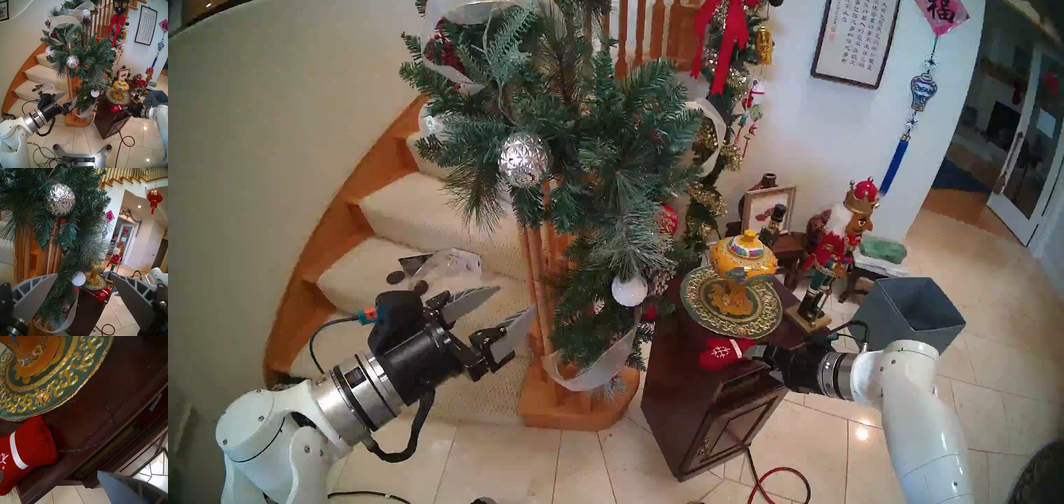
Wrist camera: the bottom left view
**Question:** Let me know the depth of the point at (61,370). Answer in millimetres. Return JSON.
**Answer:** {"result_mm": 186}

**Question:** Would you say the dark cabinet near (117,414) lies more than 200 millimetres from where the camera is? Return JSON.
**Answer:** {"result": false}

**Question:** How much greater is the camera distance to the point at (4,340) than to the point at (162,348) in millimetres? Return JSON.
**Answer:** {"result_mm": 24}

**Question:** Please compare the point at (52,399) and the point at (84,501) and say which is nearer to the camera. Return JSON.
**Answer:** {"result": "point at (52,399)"}

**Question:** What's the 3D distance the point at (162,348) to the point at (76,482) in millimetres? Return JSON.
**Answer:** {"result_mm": 251}

